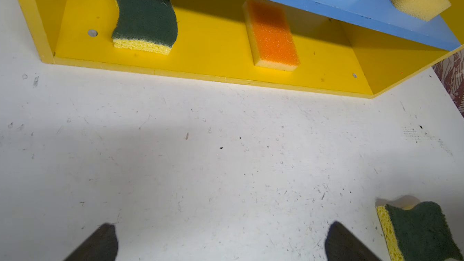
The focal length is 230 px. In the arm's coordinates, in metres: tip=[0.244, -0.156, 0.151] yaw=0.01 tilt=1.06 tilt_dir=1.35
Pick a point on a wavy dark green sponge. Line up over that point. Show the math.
Wavy dark green sponge: pixel (144, 6)
Spot straight below the gripper: (157, 246)
Offset right in the picture ≈ -0.051 m
Offset up in the picture ≈ 0.231 m
Picture right, in the arm's axes = (cos(yaw), sin(yaw)) = (cos(0.01), sin(0.01)) = (1.000, 0.010)
Picture up, in the arm's axes = (-sin(yaw), cos(yaw)) = (-0.010, 1.000)
Move = offset right × picture right + offset up × picture up = -0.051 × (1.000, 0.010) + 0.231 × (-0.010, 1.000) = (-0.053, 0.230) m
New position = tip + move = (0.244, -0.156) + (-0.053, 0.230) = (0.191, 0.074) m
Distance to move = √((-0.053)² + 0.230²) = 0.236 m
Already lined up (within 0.02 m)? 0.236 ≥ 0.02, so no
